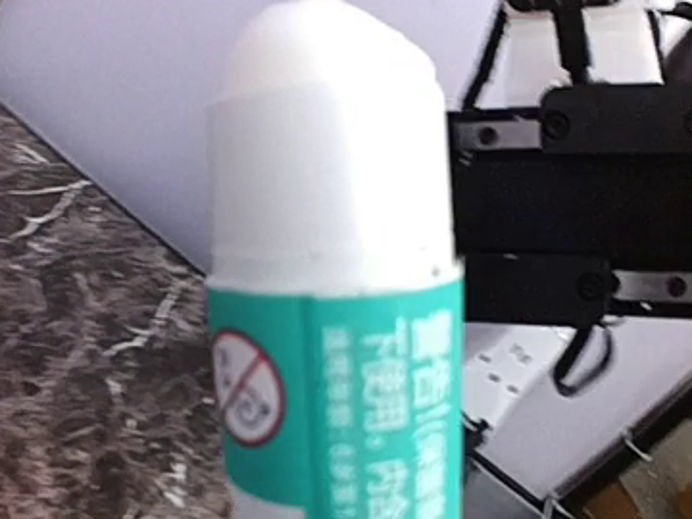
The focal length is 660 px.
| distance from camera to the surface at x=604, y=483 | 29 inches |
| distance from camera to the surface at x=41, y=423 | 18 inches |
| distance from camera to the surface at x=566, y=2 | 7 inches |
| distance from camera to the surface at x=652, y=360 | 27 inches |
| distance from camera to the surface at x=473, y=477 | 29 inches |
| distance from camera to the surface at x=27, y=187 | 26 inches |
